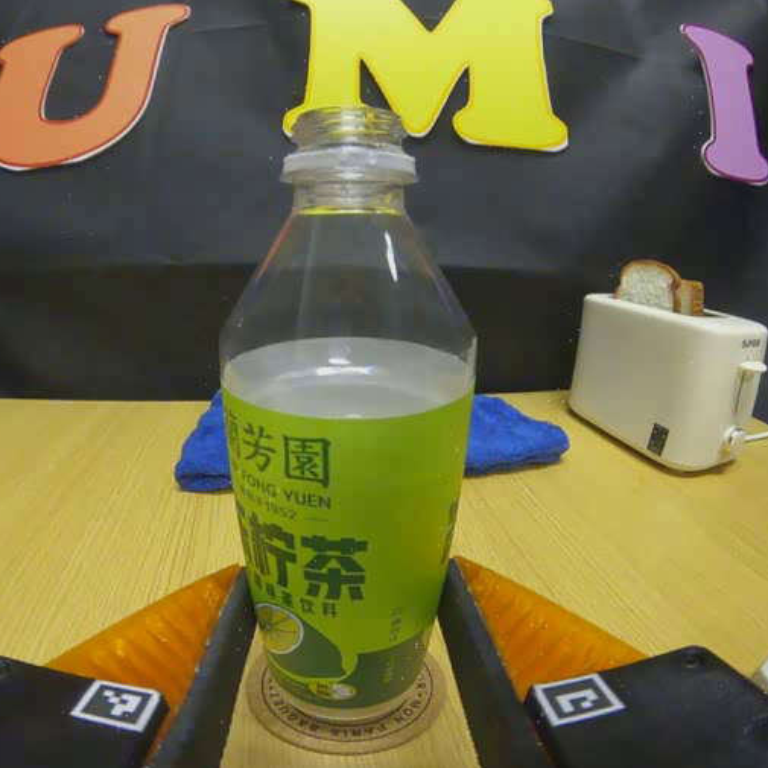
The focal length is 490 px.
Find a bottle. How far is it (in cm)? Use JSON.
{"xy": [350, 338], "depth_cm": 9.2}
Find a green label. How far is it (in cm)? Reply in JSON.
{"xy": [344, 482], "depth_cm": 9.1}
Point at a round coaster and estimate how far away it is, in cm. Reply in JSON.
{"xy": [364, 738], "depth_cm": 14.2}
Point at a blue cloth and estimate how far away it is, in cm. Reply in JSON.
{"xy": [519, 441], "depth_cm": 39.7}
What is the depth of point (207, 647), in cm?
9.5
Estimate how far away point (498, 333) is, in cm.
57.7
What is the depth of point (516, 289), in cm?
55.7
